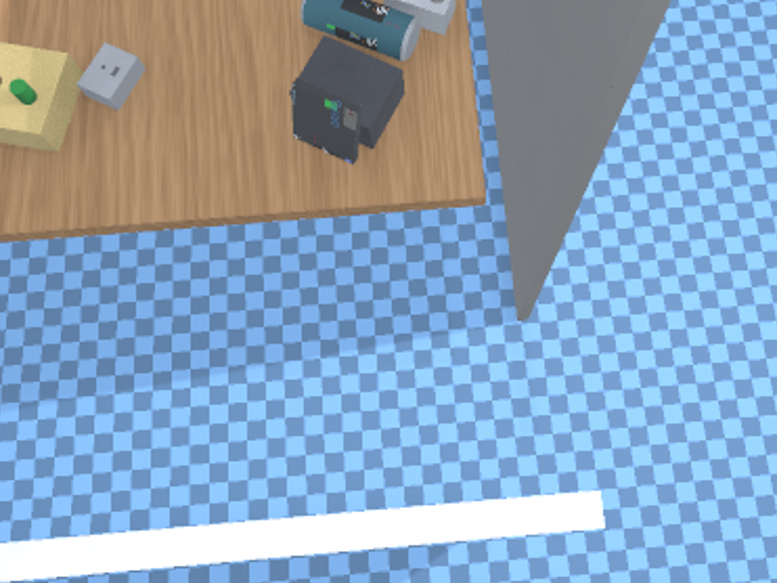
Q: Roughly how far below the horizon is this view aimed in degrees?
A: 75
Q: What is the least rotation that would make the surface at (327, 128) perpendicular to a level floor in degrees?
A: 18
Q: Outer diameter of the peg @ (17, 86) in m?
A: 0.019
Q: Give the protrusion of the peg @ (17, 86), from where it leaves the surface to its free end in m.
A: 0.026
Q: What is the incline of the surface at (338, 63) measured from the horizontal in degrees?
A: 0
